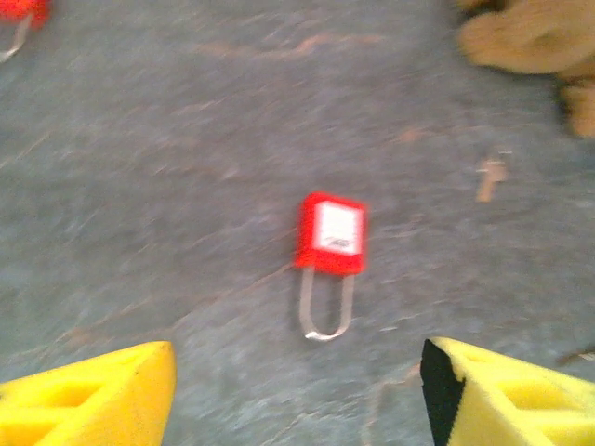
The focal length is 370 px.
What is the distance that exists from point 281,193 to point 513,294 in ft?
0.65

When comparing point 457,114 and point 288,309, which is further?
point 457,114

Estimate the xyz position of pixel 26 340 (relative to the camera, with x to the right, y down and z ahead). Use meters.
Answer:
(-0.124, 0.054, 0.168)

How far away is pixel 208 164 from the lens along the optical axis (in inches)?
9.10

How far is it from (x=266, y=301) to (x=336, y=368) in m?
0.06

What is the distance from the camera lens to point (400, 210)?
27.2 cm

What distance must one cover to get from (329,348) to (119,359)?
155mm

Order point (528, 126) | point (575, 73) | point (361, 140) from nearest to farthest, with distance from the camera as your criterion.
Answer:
1. point (361, 140)
2. point (528, 126)
3. point (575, 73)

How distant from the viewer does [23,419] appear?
6.0 centimetres

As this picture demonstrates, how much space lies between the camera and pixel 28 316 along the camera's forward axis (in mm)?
171

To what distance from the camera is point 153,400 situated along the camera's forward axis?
83 mm

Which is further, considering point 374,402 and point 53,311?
point 374,402

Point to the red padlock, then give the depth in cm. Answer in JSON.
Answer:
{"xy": [332, 232], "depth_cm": 22.1}

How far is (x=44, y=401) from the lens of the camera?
69mm

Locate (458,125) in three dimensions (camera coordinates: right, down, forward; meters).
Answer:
(0.151, -0.089, 0.331)

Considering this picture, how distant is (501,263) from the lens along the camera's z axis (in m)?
0.29

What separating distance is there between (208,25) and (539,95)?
35.8cm

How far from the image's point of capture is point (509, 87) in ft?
1.25

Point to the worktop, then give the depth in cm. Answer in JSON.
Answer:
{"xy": [186, 139], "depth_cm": 23.2}
